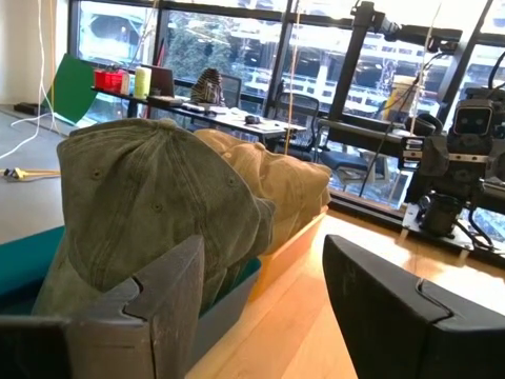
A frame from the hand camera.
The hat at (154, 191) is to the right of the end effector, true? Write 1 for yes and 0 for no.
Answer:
0
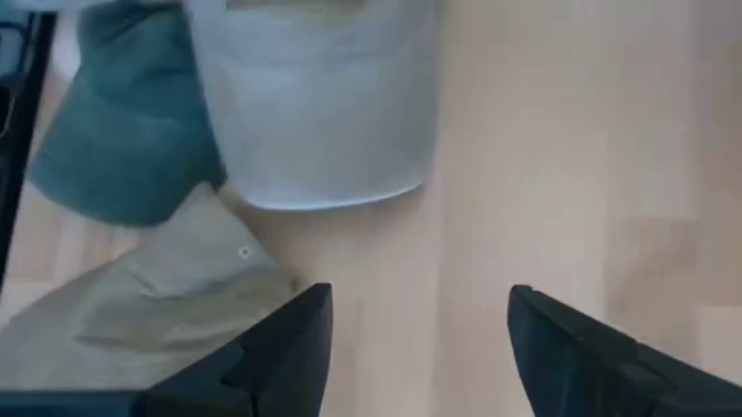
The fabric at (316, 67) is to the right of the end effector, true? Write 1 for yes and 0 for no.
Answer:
0
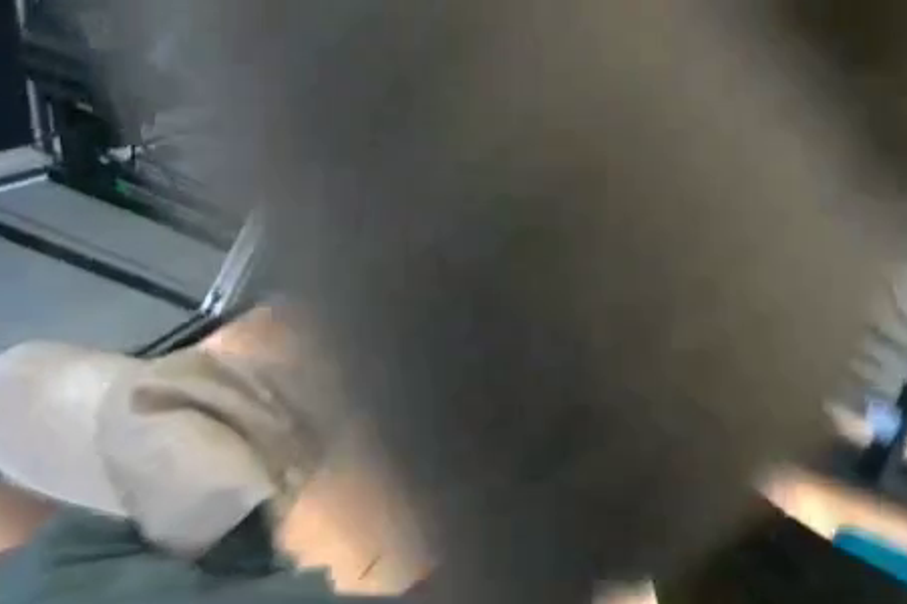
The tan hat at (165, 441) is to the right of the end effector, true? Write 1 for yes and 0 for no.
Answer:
0
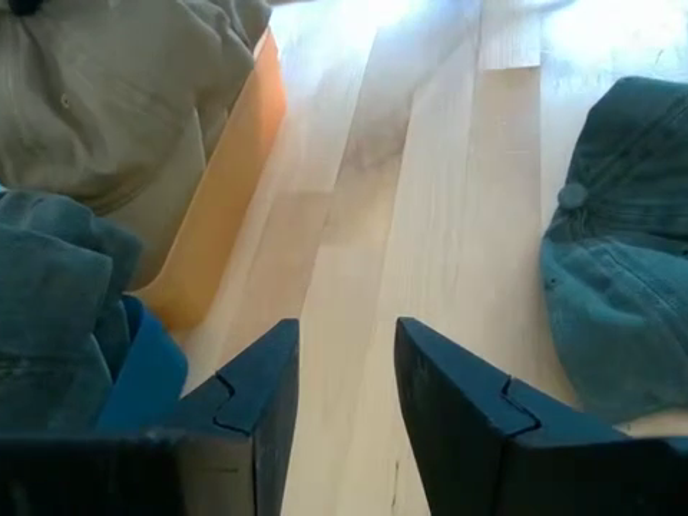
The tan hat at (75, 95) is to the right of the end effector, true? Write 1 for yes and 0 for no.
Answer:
0
